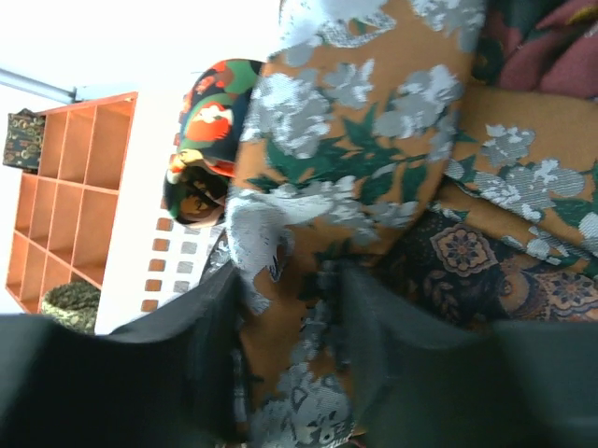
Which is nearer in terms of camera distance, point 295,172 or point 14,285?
point 295,172

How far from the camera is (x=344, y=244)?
116 millimetres

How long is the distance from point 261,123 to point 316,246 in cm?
4.1

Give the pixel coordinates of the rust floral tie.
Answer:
[355,140]

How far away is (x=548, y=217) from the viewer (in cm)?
9.2

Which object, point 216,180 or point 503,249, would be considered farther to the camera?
point 216,180

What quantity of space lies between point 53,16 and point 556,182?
0.37m

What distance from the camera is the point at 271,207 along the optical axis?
0.349ft

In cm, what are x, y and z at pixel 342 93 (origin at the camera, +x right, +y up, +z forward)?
(1.1, 3.5, 9.7)

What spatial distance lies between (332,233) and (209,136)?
55mm

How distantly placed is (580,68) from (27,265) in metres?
0.58

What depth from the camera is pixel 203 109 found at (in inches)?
5.19

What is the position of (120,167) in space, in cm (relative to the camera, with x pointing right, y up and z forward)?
(-18.5, 5.8, 37.4)

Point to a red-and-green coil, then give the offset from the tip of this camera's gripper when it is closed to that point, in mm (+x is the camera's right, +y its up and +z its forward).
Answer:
(210, 131), offset (-29, 50, -21)

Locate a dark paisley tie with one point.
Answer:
(467, 257)

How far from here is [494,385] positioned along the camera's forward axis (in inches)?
1.23

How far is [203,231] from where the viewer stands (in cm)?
18.7

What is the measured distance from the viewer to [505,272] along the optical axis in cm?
10.7

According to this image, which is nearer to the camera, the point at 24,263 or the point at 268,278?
the point at 268,278

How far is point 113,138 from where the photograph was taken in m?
0.37
